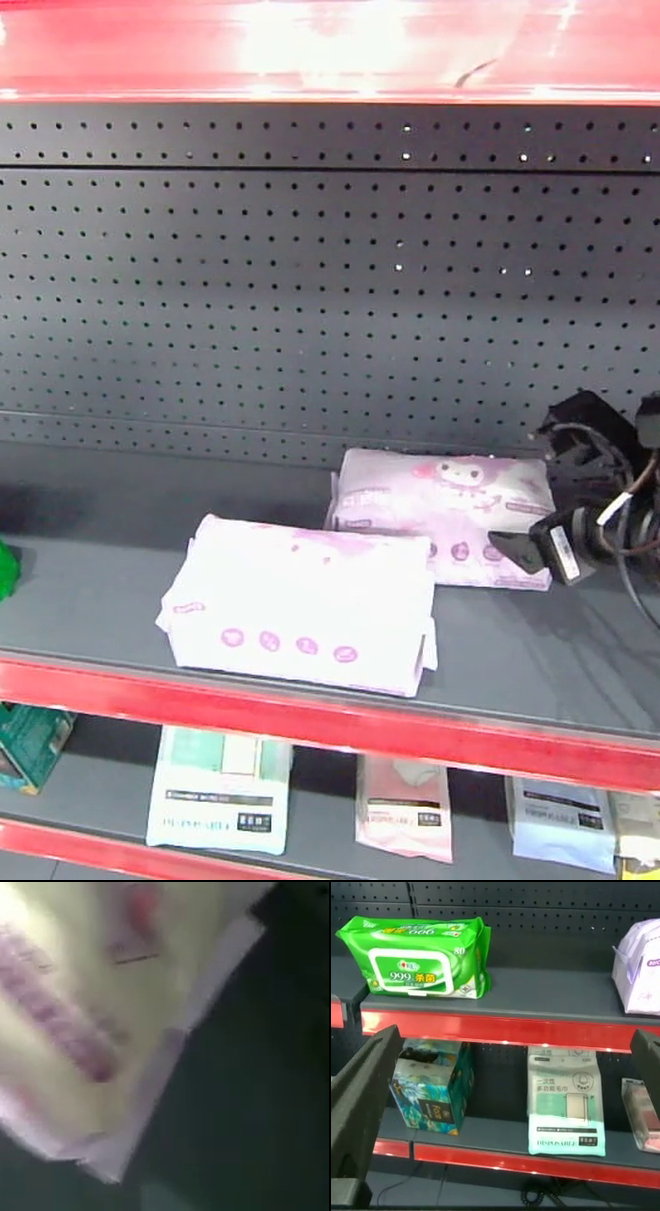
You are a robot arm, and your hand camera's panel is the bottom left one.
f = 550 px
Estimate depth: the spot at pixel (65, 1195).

Maybe 7.8 inches.

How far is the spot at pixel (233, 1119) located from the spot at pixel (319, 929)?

Just about 3.9 inches.

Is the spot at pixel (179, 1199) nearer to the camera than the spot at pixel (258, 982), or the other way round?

The spot at pixel (179, 1199) is in front.

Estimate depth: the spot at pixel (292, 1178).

It's roughly 9.4 inches from the lens.

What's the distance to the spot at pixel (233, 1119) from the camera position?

The camera is 9.2 inches from the spot at pixel (233, 1119).

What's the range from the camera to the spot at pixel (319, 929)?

10.6 inches or so.

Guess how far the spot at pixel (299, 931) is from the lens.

Close to 10.4 inches.

